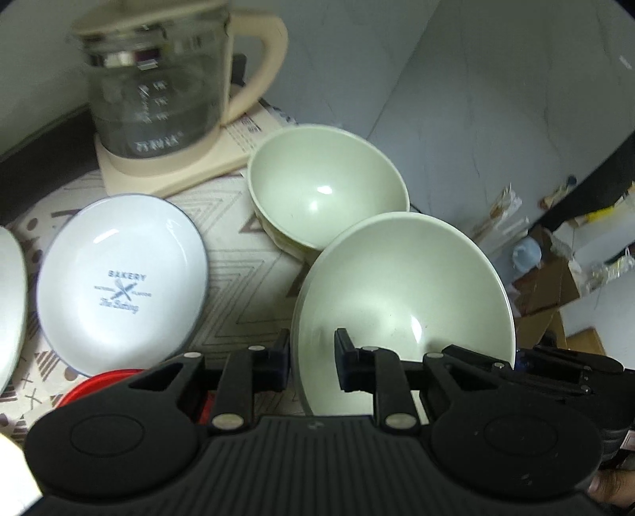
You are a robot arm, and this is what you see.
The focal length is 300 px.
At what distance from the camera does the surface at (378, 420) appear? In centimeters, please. 6.2 cm.
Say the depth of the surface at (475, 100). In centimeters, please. 61.4 cm.
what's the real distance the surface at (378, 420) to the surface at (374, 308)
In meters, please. 0.140 m.
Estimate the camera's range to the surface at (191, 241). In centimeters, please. 24.4 cm.
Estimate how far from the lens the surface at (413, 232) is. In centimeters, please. 17.5 cm.
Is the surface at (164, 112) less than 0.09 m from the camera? No.
